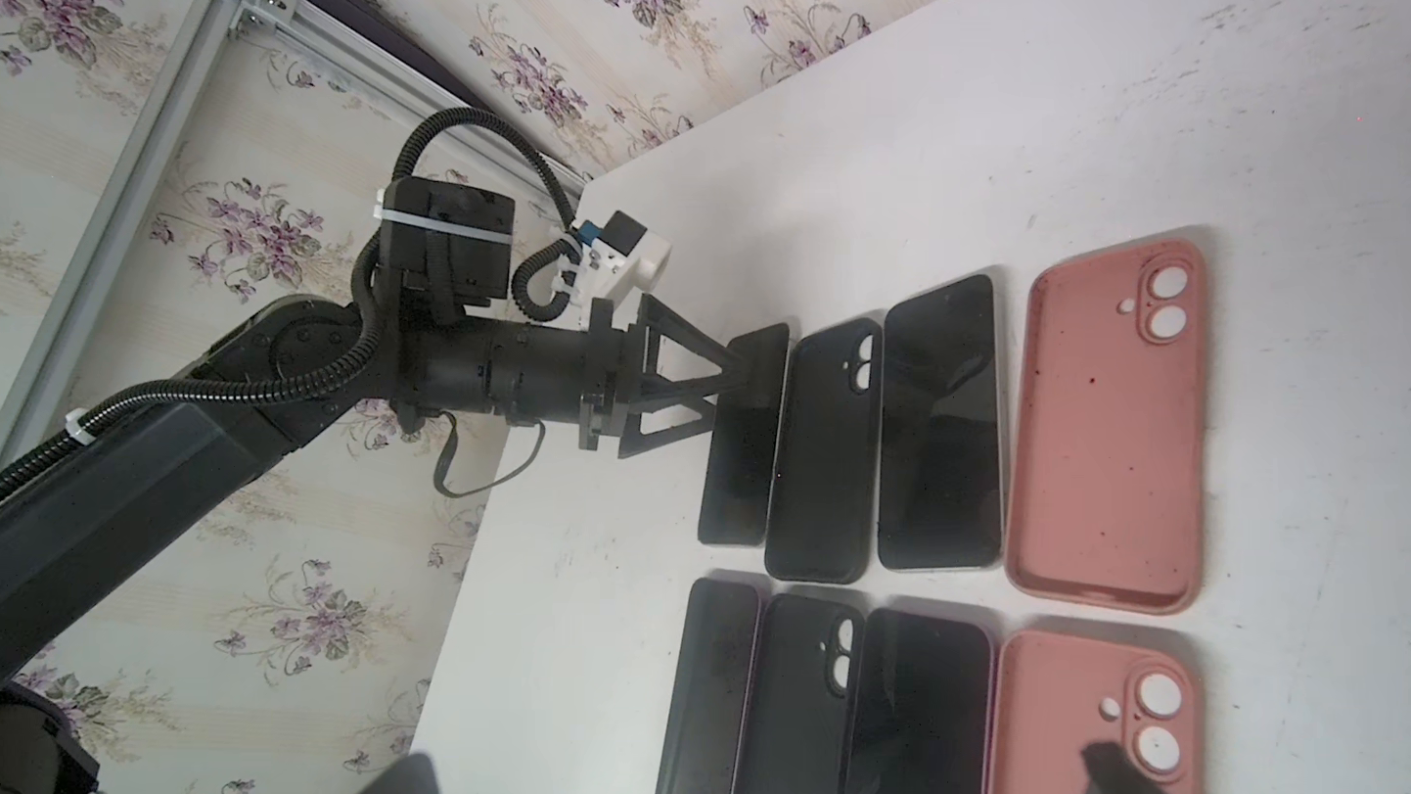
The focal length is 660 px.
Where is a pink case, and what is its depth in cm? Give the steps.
Position in the image: (1115, 431)
Opposite edges: (1102, 606), (1108, 248)
Size in the image = √((1108 − 1102)² + (606 − 248)²) = 358 px
True size ≈ 15.5 cm
Depth = focal length × true size ÷ size in the image = 660 × 15.5 ÷ 358 = 28.6 cm
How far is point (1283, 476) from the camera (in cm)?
24.3
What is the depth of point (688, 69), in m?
0.65
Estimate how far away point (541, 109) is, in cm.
79.7
